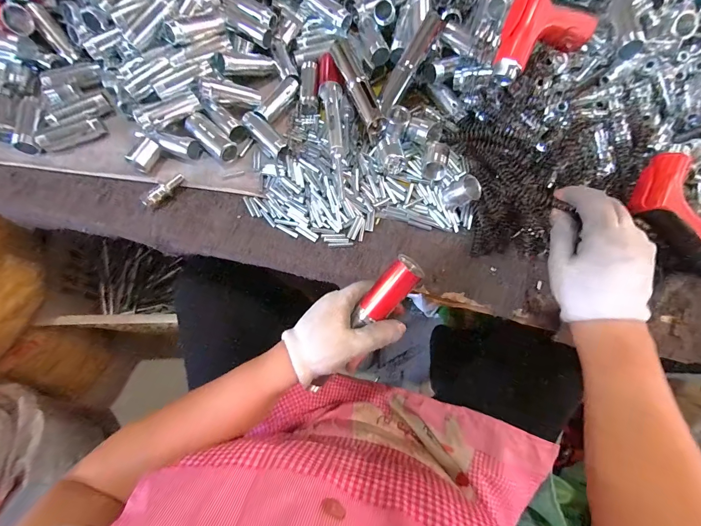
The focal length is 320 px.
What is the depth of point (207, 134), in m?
0.374
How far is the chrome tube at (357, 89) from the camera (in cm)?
38.6
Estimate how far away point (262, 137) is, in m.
0.384
